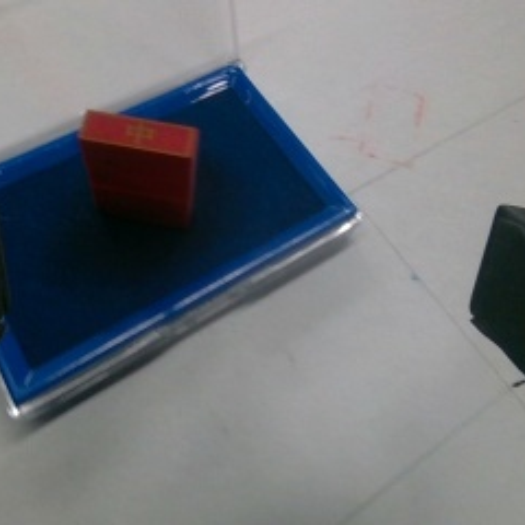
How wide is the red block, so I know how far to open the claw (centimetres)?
About 3.5 cm, judging by the image.
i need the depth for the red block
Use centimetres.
Approximately 14.7 cm.
